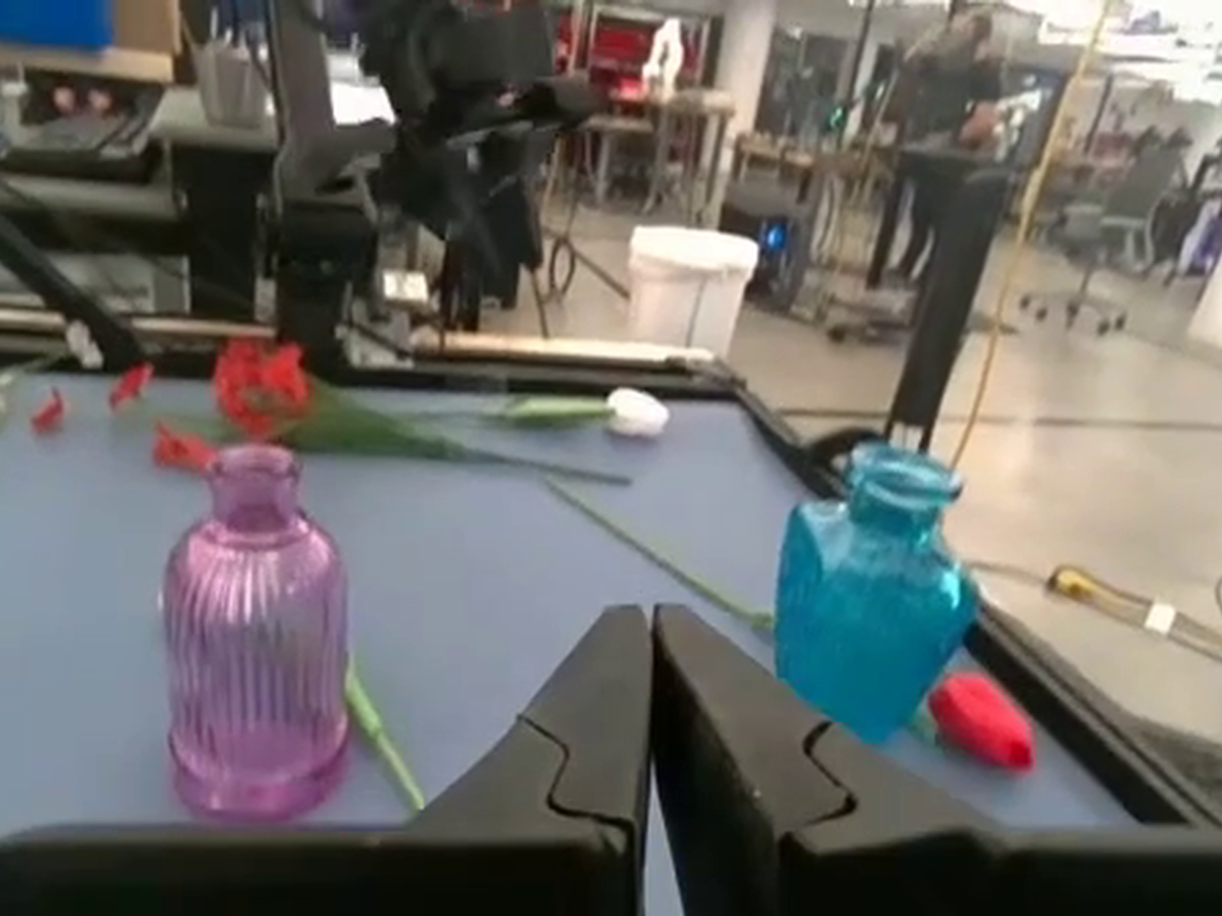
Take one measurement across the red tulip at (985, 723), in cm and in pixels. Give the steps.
Physical size ≈ 3.1 cm
Endpoints: (963, 751), (1007, 699)
Size in the image = √((1007 - 963)² + (751 - 699)²) = 68 px
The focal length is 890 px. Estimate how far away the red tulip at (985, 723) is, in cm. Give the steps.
Distance = focal length · physical size / size in the image = 890 · 3.1 / 68 = 40.6 cm
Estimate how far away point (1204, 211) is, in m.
4.644
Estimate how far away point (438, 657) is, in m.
0.414
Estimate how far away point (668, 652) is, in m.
0.090
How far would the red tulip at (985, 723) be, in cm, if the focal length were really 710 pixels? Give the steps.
Distance = focal length · physical size / size in the image = 710 · 3.1 / 68 = 32.4 cm
